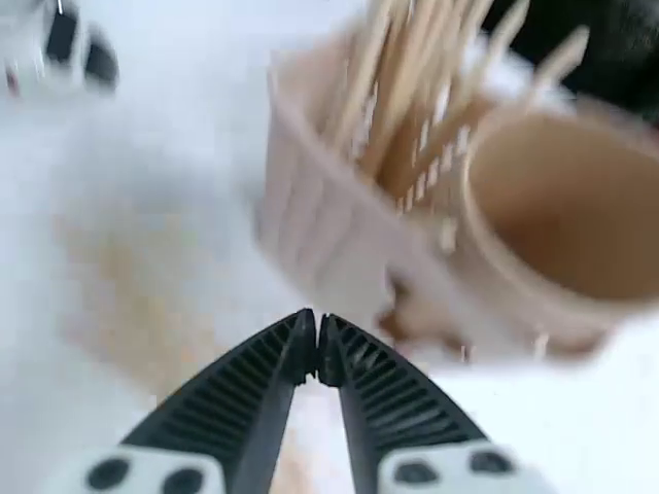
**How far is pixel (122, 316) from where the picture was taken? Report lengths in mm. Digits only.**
267

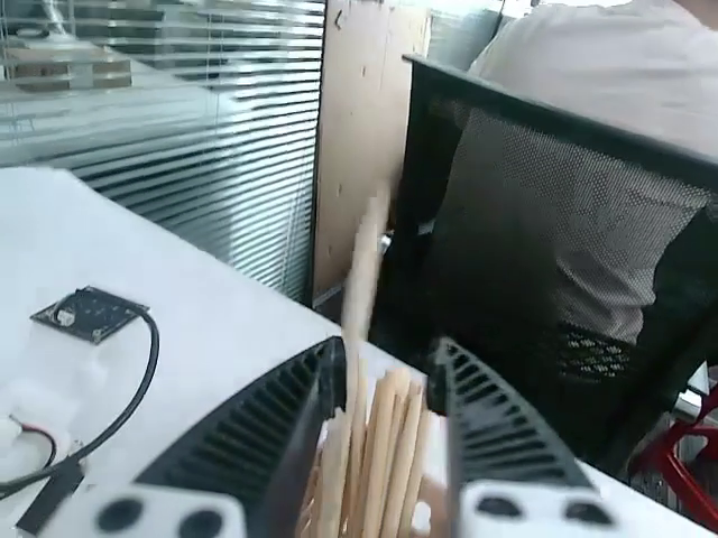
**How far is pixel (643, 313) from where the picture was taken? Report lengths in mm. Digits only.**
685

